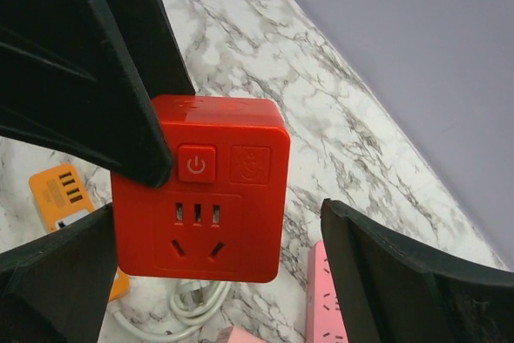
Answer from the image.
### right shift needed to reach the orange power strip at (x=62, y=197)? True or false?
False.

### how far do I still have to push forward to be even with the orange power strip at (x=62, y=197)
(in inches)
5.1 inches.

